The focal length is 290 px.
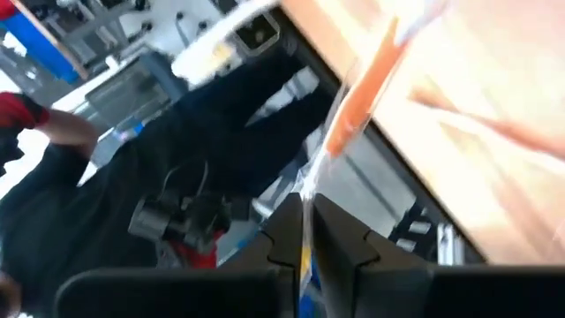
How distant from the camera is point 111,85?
8.098 ft

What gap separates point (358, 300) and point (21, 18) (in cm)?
362.6

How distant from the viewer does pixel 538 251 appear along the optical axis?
25.4cm

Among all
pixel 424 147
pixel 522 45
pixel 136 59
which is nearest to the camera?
pixel 522 45

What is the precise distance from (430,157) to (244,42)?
0.22 metres

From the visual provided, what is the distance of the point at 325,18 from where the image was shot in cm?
25.5

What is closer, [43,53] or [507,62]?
[507,62]

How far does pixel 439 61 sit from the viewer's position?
0.20 metres

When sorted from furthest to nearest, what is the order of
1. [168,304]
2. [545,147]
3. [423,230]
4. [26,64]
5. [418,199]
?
[26,64]
[423,230]
[418,199]
[545,147]
[168,304]

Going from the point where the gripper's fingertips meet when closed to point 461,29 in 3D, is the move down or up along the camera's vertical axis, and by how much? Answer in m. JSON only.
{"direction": "up", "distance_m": 0.098}

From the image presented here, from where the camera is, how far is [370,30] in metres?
0.23

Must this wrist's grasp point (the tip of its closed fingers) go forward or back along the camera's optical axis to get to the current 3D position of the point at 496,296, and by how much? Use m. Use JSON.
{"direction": "back", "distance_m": 0.074}

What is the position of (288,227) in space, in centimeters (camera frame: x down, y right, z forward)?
(1.9, 0.2, 7.5)

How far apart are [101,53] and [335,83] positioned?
351.5 centimetres

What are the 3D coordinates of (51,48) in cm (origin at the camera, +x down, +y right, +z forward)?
(-101.5, -214.8, 265.5)

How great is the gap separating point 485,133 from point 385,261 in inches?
8.08

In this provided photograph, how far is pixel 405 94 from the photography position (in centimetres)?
24.6

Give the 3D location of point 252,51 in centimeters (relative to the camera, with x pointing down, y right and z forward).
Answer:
(-10.7, -3.0, 29.2)

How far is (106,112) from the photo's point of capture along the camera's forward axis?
251.5cm

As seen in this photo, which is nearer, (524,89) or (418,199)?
(524,89)

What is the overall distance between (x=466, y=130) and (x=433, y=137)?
3.3 cm

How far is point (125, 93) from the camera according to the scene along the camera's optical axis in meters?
2.53

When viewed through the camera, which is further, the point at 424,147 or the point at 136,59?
the point at 136,59

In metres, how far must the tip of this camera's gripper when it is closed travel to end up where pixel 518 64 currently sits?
0.16

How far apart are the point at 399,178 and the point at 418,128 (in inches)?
3.42

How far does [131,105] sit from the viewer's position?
2572 millimetres

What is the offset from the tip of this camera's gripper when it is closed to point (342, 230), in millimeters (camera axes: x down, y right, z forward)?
(1, 6, -34)
